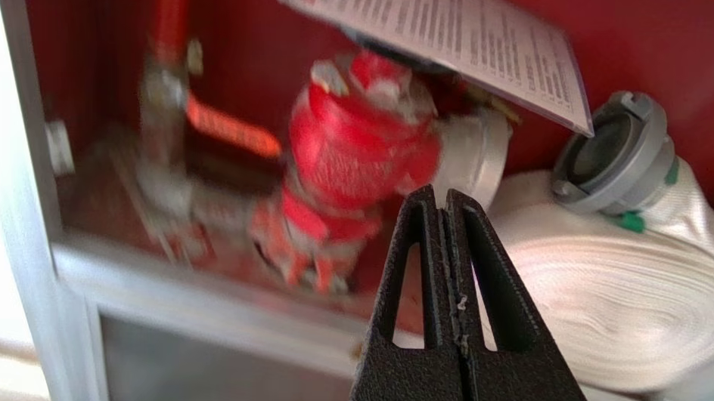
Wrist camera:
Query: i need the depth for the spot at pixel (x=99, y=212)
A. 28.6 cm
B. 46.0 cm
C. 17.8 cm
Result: B.
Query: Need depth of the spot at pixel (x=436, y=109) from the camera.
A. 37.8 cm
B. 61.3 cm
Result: A.
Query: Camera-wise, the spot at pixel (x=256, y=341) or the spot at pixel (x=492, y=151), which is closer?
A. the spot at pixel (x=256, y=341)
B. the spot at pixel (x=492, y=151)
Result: B.
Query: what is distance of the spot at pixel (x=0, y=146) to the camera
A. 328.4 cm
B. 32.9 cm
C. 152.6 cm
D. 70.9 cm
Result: B.
